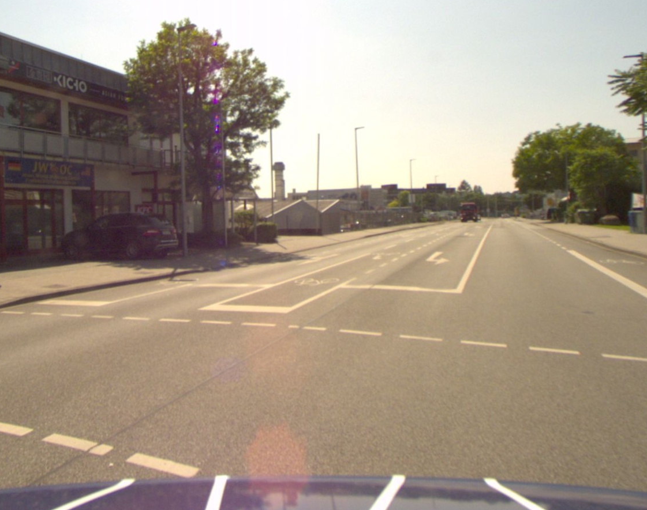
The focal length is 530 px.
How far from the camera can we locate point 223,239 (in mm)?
25232

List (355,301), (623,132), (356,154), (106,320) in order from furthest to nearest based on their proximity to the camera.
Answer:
(623,132) > (356,154) > (355,301) > (106,320)

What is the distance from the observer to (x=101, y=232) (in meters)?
18.4

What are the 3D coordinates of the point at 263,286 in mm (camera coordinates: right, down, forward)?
(-1487, 707, 11996)

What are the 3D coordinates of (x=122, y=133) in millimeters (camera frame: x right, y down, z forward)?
(-9316, -5505, 22389)

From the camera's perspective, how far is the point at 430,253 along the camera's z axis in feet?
65.4

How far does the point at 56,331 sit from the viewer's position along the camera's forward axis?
7.71 m

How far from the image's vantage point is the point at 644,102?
2159 cm

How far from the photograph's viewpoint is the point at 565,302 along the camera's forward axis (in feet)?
33.2

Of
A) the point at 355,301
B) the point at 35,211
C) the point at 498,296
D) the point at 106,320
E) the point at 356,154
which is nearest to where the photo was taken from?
the point at 106,320

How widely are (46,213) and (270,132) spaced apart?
13.8 metres

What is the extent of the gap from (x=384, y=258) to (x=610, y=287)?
296 inches

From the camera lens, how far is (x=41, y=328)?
26.1 ft

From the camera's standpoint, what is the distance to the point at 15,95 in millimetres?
20004

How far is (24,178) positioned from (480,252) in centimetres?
1698

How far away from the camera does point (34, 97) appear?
64.9ft

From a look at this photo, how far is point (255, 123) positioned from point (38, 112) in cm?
1056

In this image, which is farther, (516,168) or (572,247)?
(516,168)

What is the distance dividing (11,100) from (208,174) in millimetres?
9497

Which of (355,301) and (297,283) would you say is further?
(297,283)

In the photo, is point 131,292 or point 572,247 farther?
point 572,247

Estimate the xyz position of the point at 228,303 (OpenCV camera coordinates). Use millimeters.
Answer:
(-1914, 944, 10043)

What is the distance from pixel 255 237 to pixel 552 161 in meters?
50.1
